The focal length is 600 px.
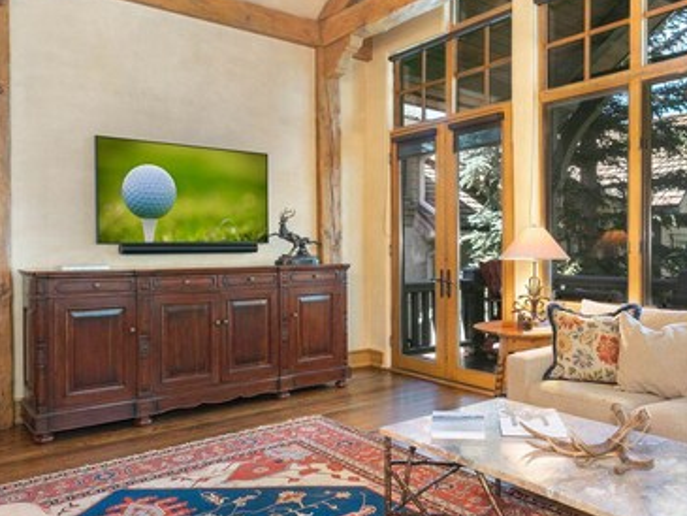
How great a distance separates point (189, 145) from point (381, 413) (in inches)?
105

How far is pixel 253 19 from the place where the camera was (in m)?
5.48

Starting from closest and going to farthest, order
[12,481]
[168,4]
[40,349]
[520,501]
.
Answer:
1. [520,501]
2. [12,481]
3. [40,349]
4. [168,4]

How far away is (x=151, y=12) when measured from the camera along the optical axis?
501 cm

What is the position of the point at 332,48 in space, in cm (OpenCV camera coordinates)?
(-9, -198, 572)

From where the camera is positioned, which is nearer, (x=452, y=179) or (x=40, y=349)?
(x=40, y=349)

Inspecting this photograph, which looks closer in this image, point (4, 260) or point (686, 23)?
point (686, 23)

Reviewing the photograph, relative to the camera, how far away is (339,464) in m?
3.36

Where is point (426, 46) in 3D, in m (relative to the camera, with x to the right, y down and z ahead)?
(0.78, -1.97, 5.57)

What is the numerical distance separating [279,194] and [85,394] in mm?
2359

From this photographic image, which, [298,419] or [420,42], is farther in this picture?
[420,42]

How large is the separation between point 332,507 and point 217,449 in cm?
115

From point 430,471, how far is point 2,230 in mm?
3259

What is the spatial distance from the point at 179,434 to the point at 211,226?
1777mm

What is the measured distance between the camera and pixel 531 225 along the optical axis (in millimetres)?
4433

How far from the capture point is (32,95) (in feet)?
14.8

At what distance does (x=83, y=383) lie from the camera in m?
4.18

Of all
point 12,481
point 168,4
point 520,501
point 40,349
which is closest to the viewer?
point 520,501

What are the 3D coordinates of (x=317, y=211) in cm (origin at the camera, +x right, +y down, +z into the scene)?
(-24, -44, 586)

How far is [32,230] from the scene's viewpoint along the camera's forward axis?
179 inches

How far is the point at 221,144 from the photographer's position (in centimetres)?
534

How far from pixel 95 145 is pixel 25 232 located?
0.80m

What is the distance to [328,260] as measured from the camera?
5761 millimetres
